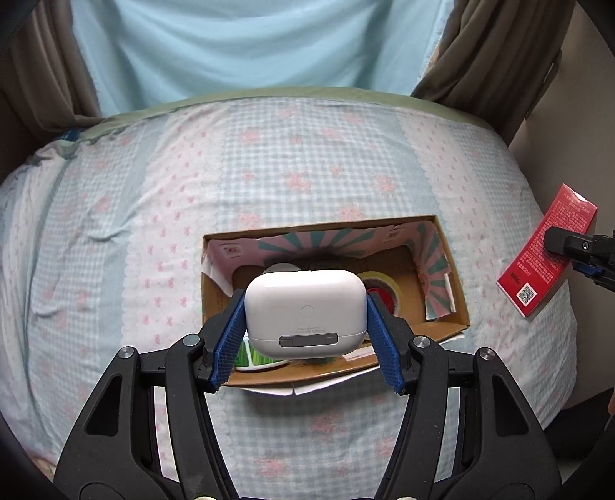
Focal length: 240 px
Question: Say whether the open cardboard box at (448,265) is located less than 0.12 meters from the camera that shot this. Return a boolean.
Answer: False

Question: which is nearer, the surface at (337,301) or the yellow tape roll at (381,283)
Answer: The surface at (337,301)

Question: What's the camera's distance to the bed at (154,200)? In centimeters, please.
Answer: 39.8 centimeters

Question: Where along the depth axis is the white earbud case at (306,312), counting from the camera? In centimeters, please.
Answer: 10.0 centimeters

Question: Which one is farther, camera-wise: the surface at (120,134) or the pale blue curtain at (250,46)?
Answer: The pale blue curtain at (250,46)

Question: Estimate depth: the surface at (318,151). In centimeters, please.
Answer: 47.6 centimeters

